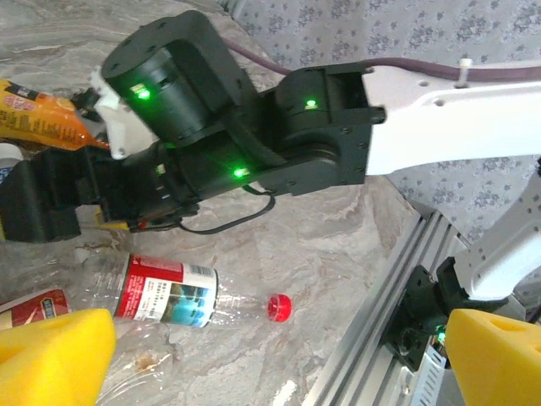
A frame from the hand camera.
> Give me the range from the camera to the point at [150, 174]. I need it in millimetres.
Roughly 250 millimetres
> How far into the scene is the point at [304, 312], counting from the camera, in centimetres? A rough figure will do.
Roughly 45 centimetres
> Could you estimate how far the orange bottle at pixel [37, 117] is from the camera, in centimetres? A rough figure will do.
Roughly 35 centimetres
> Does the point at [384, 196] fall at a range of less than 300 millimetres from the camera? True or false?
False
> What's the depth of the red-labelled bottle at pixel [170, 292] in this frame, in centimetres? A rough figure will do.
Roughly 32 centimetres
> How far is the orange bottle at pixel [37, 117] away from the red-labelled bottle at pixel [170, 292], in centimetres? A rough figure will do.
Roughly 24 centimetres
